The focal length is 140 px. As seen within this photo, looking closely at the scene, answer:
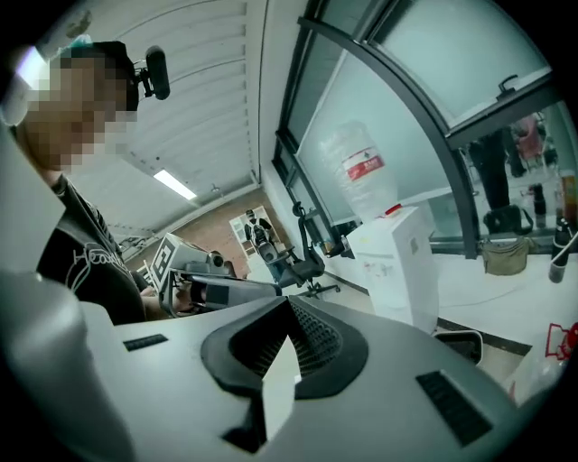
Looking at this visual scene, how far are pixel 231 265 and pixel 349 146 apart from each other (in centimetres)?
193.0

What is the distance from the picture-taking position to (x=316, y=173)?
185.8cm

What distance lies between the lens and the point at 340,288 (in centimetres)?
166.3

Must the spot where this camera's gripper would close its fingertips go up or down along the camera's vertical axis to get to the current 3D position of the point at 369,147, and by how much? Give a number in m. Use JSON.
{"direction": "up", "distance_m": 0.404}

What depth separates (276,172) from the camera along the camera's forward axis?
3.033m

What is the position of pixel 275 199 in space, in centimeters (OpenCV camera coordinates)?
(-35.6, -74.1, 332.2)

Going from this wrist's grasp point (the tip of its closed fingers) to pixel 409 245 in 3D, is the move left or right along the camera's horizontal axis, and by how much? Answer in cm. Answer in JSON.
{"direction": "right", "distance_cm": 50.8}

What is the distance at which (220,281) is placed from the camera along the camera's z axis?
0.406 feet

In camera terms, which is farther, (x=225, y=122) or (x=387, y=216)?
(x=225, y=122)

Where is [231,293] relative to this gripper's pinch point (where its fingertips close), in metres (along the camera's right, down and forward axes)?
(-0.048, 0.008, 0.012)

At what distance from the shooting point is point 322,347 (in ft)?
0.214

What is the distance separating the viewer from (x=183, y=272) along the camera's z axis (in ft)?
0.440

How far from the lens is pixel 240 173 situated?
3.318 m

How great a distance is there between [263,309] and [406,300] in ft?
2.307

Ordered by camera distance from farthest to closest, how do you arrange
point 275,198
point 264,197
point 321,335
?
1. point 264,197
2. point 275,198
3. point 321,335

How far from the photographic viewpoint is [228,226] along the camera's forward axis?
3.625 metres

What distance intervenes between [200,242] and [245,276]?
1.595m

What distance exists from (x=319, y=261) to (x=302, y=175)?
4.413ft

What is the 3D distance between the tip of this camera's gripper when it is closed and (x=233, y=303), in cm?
5.0

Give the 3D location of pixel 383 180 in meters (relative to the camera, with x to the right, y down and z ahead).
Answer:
(0.396, -0.211, 0.494)

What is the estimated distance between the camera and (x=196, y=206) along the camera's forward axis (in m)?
3.141

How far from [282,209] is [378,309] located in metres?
2.703

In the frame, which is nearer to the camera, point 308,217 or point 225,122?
point 225,122

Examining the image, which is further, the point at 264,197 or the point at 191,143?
the point at 264,197

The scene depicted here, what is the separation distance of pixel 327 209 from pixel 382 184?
1582 millimetres

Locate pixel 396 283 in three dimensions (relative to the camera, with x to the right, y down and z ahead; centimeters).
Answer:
(47.9, 24.3, 50.2)

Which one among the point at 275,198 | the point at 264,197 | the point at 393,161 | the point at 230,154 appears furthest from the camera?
the point at 264,197
